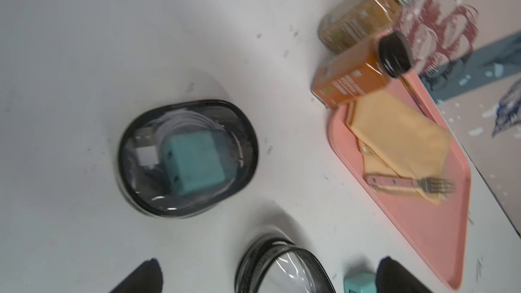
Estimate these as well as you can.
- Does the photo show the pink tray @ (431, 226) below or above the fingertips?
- above
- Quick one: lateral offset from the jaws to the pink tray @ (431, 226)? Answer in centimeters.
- 28.3 centimeters to the right
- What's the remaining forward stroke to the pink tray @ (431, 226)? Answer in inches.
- 9.3 inches
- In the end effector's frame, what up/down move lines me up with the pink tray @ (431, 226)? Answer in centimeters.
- 22.4 centimeters down
